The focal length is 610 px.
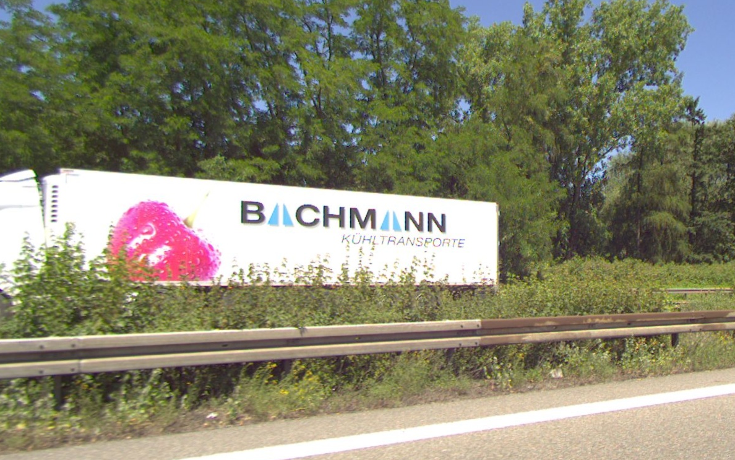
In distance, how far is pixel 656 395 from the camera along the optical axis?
20.2 ft

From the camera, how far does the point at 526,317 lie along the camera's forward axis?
725 centimetres

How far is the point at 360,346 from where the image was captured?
6434mm

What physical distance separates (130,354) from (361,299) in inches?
92.8

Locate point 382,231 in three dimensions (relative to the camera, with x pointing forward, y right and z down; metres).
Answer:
(20.07, 0.52, 0.06)

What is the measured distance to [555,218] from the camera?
35.6 metres

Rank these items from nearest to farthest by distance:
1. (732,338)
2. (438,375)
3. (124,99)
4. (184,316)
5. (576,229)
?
(184,316)
(438,375)
(732,338)
(124,99)
(576,229)

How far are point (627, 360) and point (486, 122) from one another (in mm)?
30826

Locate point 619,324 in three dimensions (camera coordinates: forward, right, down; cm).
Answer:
(790, 343, 123)

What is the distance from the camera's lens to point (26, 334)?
613 centimetres

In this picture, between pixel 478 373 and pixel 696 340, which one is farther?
pixel 696 340

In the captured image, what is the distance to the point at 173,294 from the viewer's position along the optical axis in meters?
7.06

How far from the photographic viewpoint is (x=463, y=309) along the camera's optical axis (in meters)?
7.61

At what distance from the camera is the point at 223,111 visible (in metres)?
28.5

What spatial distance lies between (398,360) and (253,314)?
61.1 inches

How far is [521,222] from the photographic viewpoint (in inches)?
879

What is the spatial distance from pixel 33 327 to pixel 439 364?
4.22m

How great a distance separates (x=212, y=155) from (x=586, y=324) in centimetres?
2639

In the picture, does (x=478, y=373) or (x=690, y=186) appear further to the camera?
(x=690, y=186)

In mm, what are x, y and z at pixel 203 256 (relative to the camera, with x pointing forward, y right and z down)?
(17884, -4525, 713)

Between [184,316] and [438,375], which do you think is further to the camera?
[438,375]

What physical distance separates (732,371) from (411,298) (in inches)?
169

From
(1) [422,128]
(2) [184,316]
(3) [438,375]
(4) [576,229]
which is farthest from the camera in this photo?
(4) [576,229]
